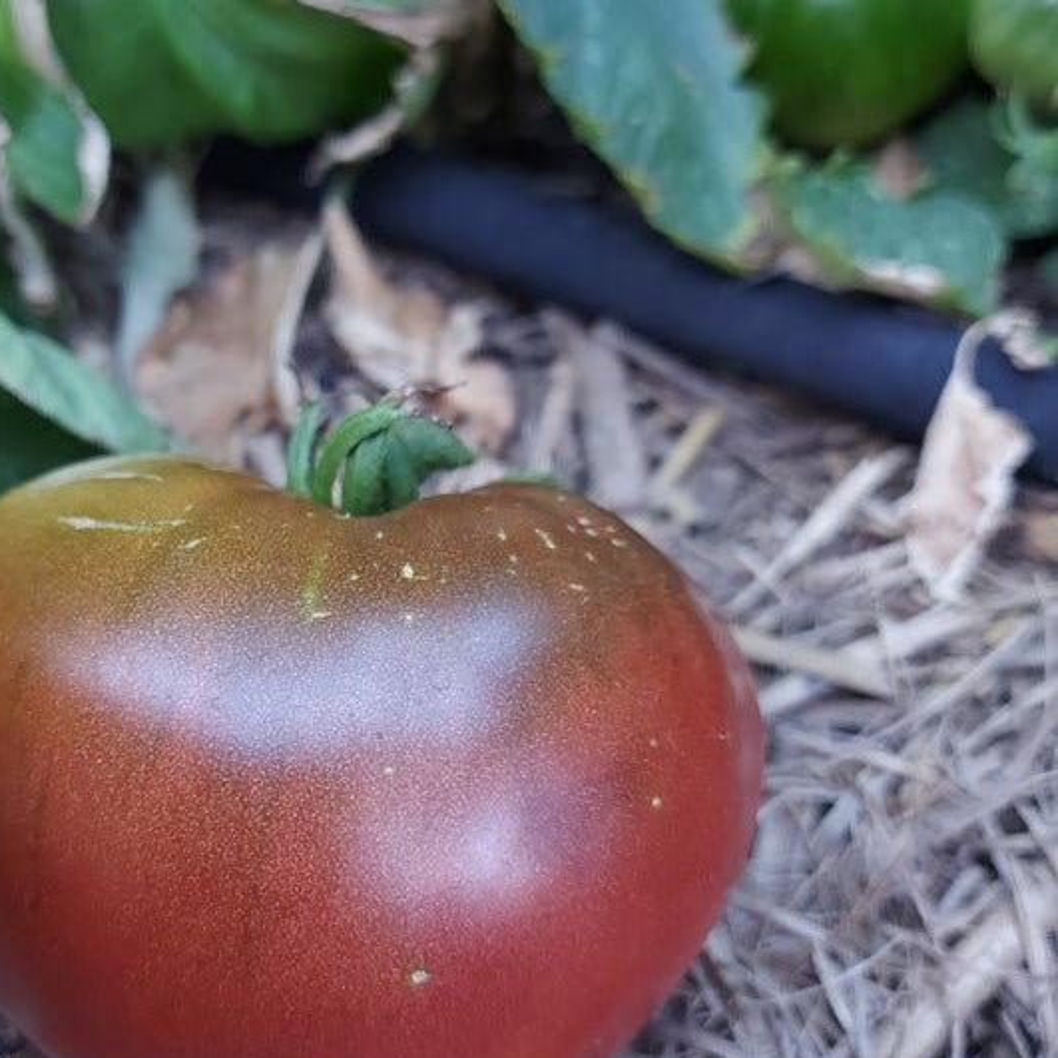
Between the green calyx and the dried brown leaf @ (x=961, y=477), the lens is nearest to the green calyx.
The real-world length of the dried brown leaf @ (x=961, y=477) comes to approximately 1.5 in.
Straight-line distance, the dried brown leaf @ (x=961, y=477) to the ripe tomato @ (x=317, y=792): 5.2 in.
